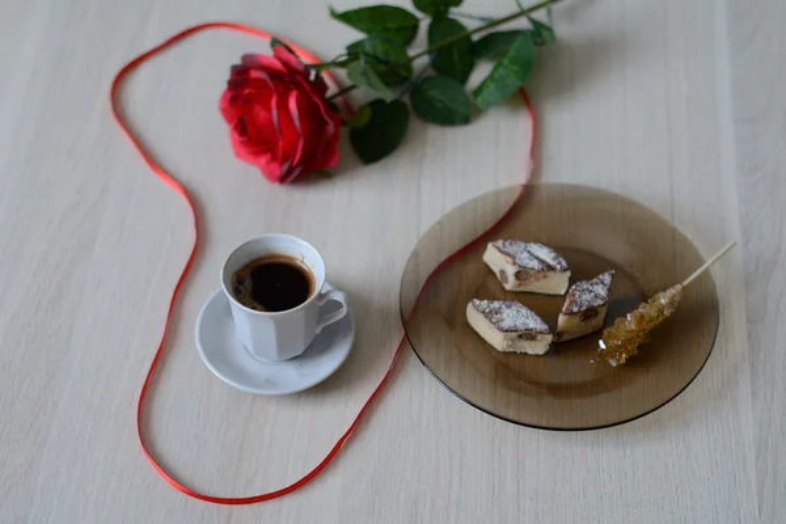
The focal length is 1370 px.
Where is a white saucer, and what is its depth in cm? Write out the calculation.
Position in the image: (267, 372)
Edges: (197, 343), (342, 362)
Apparent size = sqrt((342 - 197)**2 + (362 - 343)**2) = 146 px
True size ~ 10.5 cm
Distance from the camera = focal length * true size / apparent size = 1370 * 10.5 / 146 = 98.5 cm
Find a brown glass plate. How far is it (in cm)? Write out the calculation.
Position in the image: (574, 360)
Edges: (401, 295), (715, 321)
Apparent size = sqrt((715 - 401)**2 + (321 - 295)**2) = 315 px
True size ~ 23.1 cm
Distance from the camera = focal length * true size / apparent size = 1370 * 23.1 / 315 = 100.5 cm
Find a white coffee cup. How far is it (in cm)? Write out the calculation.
Position in the image: (288, 321)
Edges: (273, 235), (288, 358)
Apparent size = sqrt((288 - 273)**2 + (358 - 235)**2) = 124 px
True size ~ 8.7 cm
Distance from the camera = focal length * true size / apparent size = 1370 * 8.7 / 124 = 96.1 cm
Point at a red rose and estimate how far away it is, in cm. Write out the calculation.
Position in the image: (280, 115)
Edges: (244, 55), (312, 170)
Apparent size = sqrt((312 - 244)**2 + (170 - 55)**2) = 134 px
True size ~ 10.5 cm
Distance from the camera = focal length * true size / apparent size = 1370 * 10.5 / 134 = 107.4 cm
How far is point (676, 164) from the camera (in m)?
1.13
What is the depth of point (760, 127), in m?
1.16
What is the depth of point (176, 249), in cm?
106.0
